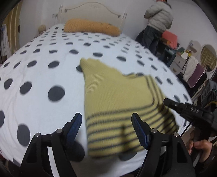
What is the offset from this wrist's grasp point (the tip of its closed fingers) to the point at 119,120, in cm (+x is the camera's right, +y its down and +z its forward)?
(2.5, 1.8, 1.5)

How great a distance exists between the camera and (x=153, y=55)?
29.68 inches

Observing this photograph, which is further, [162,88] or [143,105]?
[162,88]

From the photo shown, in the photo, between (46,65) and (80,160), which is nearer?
(80,160)

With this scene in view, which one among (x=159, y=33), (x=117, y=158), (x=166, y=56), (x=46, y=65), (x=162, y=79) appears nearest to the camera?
(x=117, y=158)

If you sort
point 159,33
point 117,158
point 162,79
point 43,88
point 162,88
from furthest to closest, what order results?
1. point 159,33
2. point 162,79
3. point 162,88
4. point 43,88
5. point 117,158

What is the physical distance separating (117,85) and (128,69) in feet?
0.717

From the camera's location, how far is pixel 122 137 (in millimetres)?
122

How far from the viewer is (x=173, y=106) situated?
0.512ft

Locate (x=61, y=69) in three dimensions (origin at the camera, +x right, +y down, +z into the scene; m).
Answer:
(-0.181, -0.087, 0.293)

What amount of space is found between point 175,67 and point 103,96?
1693 millimetres

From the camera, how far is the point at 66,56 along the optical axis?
1.195 ft

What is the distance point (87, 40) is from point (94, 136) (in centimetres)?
73.8

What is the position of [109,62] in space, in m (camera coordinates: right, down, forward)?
(0.017, -0.145, 0.403)

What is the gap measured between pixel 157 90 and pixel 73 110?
0.859 ft

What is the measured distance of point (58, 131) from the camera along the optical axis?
67 millimetres

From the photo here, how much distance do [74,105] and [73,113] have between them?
26 millimetres

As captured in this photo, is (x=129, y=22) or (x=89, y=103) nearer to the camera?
(x=89, y=103)

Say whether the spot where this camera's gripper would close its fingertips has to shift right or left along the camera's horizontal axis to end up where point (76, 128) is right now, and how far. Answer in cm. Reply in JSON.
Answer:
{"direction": "left", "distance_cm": 3.6}

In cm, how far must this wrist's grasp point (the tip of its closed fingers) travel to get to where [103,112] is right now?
2.4

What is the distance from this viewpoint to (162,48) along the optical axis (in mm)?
1299

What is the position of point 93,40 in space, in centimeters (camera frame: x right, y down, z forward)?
(-11.6, -45.3, 64.8)

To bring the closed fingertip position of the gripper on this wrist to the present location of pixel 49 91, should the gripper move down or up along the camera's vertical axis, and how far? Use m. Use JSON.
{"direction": "up", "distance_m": 0.033}

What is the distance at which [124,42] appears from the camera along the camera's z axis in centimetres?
87.6

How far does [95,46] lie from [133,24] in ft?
5.895

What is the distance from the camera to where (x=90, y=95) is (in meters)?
0.193

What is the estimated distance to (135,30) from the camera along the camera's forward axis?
1.632m
